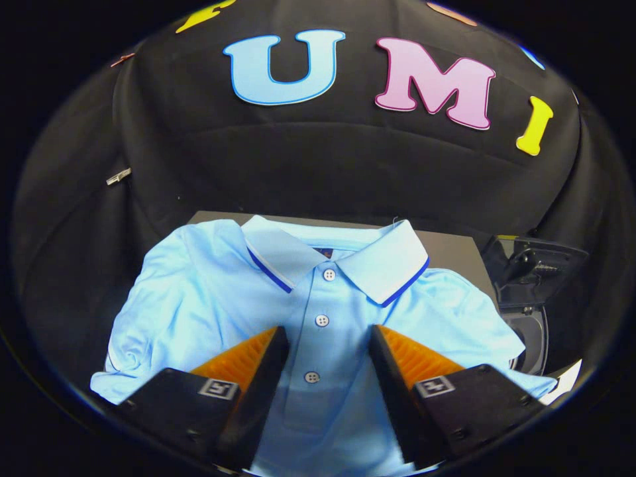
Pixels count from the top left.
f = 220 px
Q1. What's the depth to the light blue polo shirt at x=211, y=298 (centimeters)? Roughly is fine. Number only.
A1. 15

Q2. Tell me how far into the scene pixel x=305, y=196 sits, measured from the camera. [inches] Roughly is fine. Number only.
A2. 28

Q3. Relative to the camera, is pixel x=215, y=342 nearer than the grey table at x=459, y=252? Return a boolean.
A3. True

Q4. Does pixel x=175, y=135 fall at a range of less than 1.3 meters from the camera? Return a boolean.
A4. True

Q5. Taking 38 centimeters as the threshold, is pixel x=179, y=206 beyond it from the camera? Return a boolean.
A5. True

